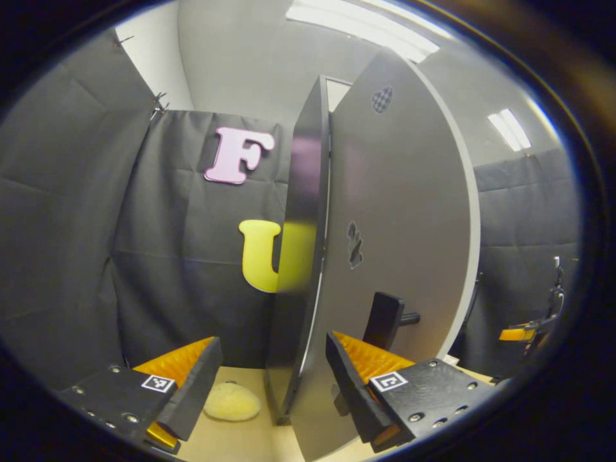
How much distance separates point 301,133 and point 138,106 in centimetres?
81.5

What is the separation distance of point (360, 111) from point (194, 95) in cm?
261.3

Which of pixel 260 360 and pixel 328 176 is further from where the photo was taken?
pixel 260 360

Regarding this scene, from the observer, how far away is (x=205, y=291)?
71.7cm

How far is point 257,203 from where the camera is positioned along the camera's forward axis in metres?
0.86

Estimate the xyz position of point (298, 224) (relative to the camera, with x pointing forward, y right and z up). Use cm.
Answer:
(50.4, -2.4, 1.9)

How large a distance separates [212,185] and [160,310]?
65.4cm

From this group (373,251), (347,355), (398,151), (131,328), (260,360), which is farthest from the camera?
(260,360)

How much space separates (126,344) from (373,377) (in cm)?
102.7

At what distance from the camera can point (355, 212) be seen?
297mm

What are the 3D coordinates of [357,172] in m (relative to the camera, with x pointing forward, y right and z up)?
(0.301, 0.078, 0.102)

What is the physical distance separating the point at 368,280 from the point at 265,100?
8.431 ft

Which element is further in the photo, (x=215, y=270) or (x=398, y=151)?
(x=215, y=270)

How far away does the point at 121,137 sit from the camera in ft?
1.59

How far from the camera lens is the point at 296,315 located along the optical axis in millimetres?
403

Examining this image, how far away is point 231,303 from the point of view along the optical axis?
752 mm

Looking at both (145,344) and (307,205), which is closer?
(307,205)

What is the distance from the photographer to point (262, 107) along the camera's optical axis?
208.6cm

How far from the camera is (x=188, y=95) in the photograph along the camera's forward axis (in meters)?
1.62

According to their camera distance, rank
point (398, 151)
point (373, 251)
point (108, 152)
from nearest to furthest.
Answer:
point (398, 151), point (373, 251), point (108, 152)

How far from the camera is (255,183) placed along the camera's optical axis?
0.87 m

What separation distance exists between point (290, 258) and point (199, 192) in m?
0.55

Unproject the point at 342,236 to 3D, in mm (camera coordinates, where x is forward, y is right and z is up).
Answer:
(327, 56, -10)
